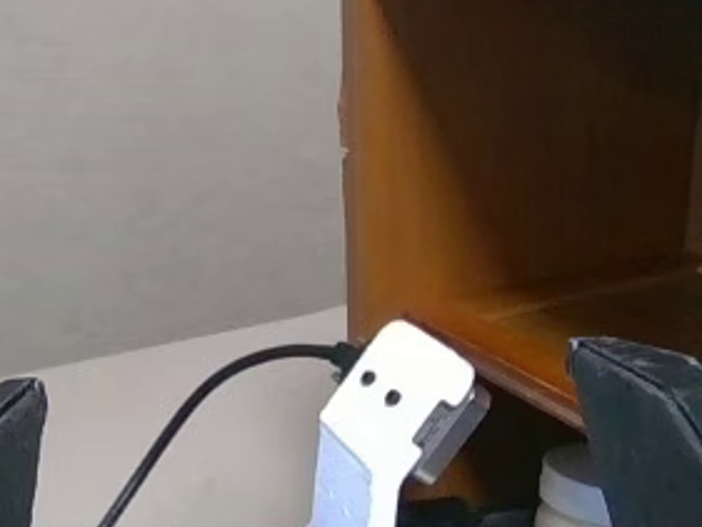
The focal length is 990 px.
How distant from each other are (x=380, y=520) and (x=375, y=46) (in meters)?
0.19

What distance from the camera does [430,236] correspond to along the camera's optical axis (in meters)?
0.43

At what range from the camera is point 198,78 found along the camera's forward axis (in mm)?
801

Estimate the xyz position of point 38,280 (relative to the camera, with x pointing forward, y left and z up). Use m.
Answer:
(0.780, 0.259, -0.014)

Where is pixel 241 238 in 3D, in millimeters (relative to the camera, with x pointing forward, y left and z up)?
(856, 98, 21)

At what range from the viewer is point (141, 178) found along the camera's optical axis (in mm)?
799

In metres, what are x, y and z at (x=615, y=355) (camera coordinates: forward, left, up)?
(0.104, -0.027, -0.010)

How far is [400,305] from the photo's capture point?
1.412ft

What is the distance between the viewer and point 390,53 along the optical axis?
1.321ft

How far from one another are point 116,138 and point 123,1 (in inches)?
4.26

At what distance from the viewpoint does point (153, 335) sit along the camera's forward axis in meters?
0.84

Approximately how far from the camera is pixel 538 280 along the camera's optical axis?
47.3 cm

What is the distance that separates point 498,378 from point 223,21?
511 mm

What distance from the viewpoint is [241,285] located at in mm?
866

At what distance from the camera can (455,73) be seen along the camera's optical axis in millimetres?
421
